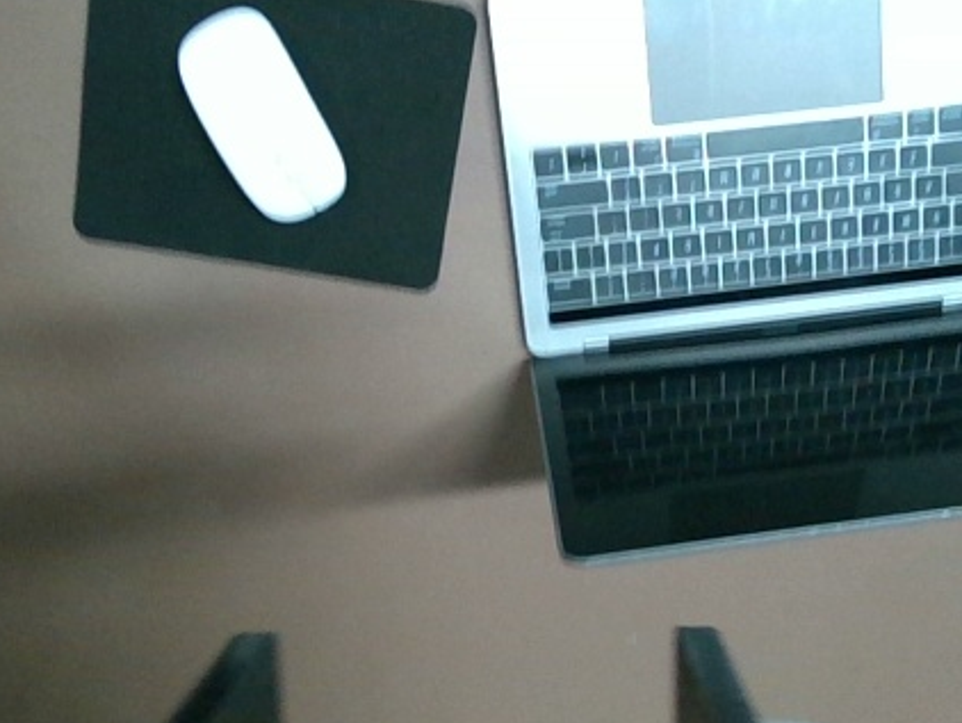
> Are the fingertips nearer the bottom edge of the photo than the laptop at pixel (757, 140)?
yes
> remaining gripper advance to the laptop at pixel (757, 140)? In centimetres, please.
35.3 centimetres
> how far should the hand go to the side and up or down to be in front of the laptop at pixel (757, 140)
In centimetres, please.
right 13.7 centimetres, then up 14.1 centimetres
